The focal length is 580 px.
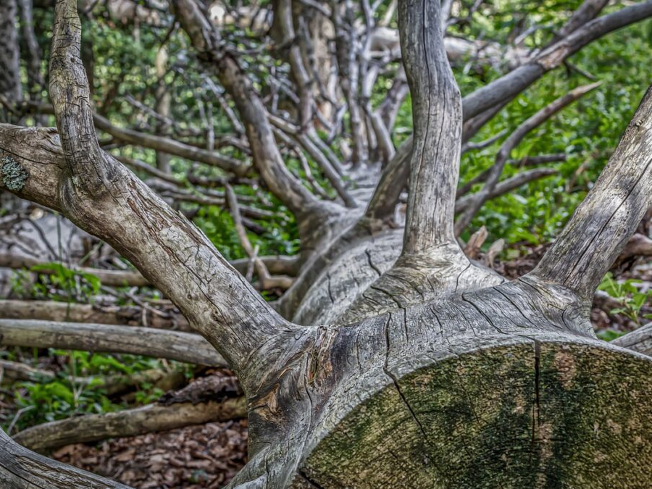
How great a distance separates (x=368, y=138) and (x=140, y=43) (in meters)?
4.25

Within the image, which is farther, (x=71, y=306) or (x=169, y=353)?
(x=71, y=306)

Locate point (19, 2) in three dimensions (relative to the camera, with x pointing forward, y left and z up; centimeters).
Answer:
(708, 370, 292)

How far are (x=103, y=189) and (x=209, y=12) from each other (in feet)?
13.5

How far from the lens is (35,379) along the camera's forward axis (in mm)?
3762

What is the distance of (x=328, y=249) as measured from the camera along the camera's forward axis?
11.3 feet

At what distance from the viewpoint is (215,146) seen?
7040 mm

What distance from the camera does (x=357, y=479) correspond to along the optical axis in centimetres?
118

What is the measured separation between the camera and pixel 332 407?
1249mm

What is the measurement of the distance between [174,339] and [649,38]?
745 centimetres

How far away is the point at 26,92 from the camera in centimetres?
875

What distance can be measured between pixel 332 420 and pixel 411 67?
165cm

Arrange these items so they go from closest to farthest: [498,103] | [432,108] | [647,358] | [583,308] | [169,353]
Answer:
[647,358], [583,308], [432,108], [169,353], [498,103]

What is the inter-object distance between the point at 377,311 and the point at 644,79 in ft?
19.4

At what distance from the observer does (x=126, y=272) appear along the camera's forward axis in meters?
4.68

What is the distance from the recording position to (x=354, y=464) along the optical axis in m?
1.17

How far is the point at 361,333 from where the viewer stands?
62.1 inches

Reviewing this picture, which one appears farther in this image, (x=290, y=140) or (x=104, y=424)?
(x=290, y=140)

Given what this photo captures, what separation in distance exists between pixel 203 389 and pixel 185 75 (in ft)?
17.5

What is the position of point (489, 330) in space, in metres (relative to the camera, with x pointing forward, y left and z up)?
(1.37, -0.39, -0.21)

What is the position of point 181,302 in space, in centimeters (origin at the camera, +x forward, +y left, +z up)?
(174, 43, -17)

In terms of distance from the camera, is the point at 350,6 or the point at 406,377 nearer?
the point at 406,377

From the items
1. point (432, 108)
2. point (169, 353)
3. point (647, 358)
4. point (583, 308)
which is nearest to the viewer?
point (647, 358)
